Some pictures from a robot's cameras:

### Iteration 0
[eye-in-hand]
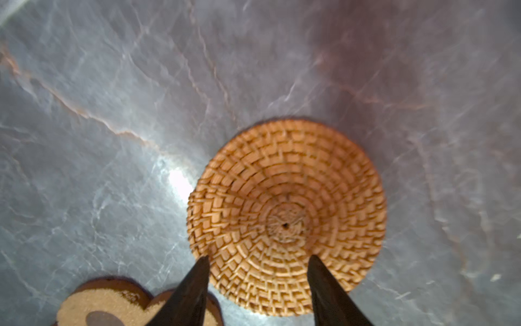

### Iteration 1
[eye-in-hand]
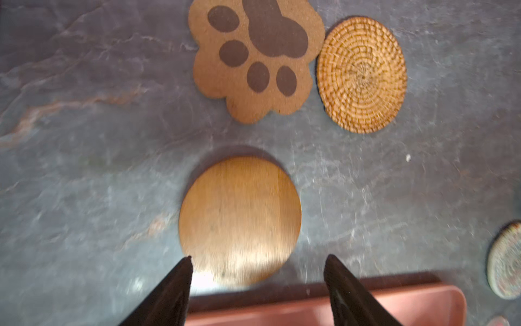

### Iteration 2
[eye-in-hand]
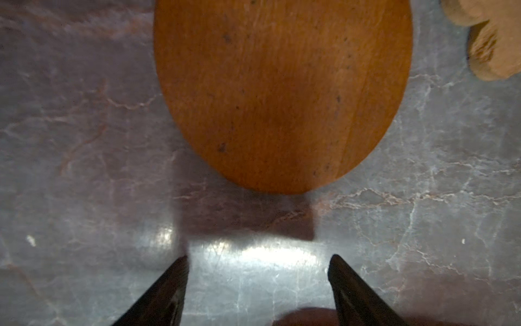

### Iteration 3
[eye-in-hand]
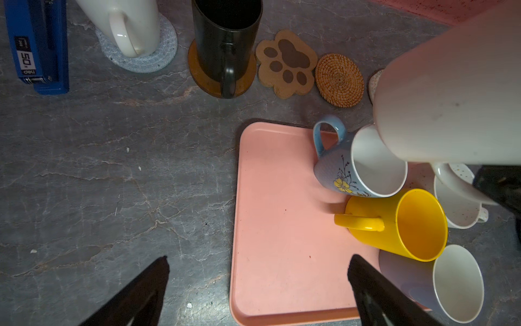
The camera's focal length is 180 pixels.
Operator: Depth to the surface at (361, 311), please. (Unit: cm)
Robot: The depth is 8.4 cm.
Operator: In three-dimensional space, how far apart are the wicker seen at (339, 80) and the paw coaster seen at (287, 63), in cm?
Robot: I get 10.8 cm.
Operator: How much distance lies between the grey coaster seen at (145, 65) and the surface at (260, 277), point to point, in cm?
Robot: Looks like 33.6 cm.
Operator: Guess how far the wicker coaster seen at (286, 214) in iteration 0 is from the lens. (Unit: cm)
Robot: About 10.0 cm.
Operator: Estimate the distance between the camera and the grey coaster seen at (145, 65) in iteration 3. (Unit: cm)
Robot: The depth is 27.2 cm.
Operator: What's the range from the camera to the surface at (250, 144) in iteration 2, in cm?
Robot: The surface at (250, 144) in iteration 2 sits about 8.0 cm away.
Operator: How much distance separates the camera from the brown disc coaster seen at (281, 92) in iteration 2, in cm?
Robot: 7.8 cm from the camera.
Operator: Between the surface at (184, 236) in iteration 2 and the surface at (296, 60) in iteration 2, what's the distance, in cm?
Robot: 9.6 cm
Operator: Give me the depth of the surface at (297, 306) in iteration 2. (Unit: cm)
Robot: The depth is 11.5 cm.
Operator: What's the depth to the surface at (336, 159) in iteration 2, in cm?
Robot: Roughly 8.8 cm.
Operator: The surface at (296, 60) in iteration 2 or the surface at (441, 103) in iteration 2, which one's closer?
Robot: Looks like the surface at (296, 60) in iteration 2.
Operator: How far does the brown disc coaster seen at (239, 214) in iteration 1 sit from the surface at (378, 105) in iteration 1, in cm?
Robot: Roughly 17.6 cm.
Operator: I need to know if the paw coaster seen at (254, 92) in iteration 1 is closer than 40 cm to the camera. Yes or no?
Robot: yes
